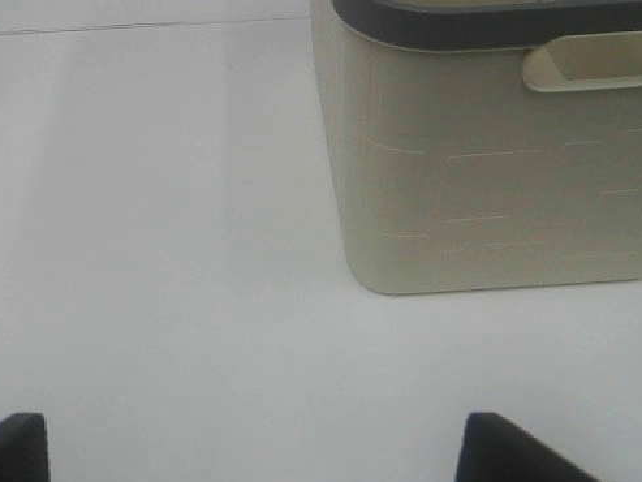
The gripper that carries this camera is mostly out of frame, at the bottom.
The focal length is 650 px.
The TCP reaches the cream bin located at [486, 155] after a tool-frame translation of 0.12 metres right, 0.02 metres up and 0.23 metres forward.
